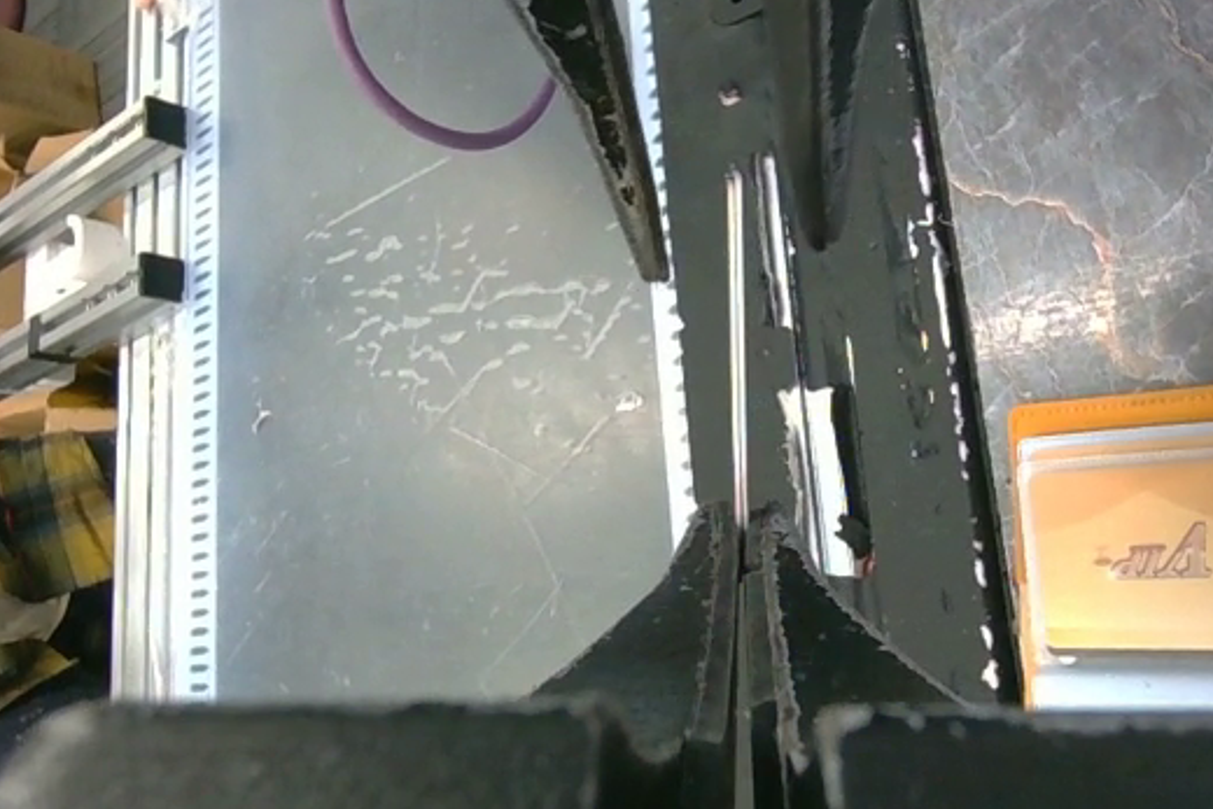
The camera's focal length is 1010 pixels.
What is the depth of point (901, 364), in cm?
36.2
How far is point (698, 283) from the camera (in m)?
0.41
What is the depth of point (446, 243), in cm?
50.4
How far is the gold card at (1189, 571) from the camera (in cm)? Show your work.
True size ≈ 5.7 cm
Endpoints: (1189, 648), (1191, 450)
Apparent size = √((1191 - 1189)² + (648 - 450)²) = 198 px
Distance from the camera = focal length · true size / apparent size = 1010 · 5.7 / 198 = 29.1 cm
